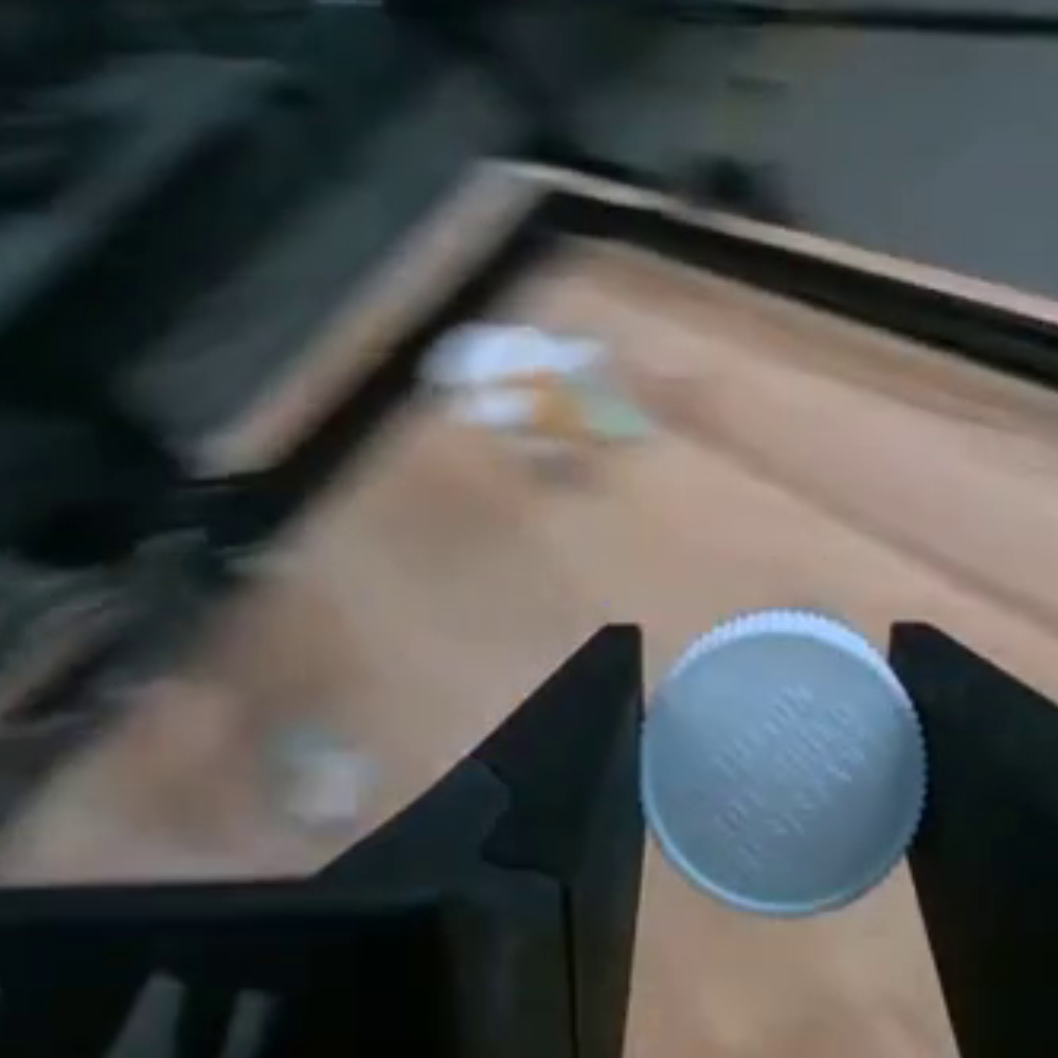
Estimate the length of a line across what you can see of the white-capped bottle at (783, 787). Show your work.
Actual span ≈ 2.5 cm
Opposite edges: (783, 611), (783, 913)
Span in the image = 913 - 611 = 302 px
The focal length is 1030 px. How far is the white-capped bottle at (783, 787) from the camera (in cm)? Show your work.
Distance from the camera = focal length · actual span / span in the image = 1030 · 2.5 / 302 = 8.5 cm
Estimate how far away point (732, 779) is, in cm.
8.6
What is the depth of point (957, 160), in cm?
195.5
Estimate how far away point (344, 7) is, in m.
3.230
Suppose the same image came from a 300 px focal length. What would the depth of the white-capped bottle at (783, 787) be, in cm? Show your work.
Distance from the camera = focal length · actual span / span in the image = 300 · 2.5 / 302 = 2.5 cm
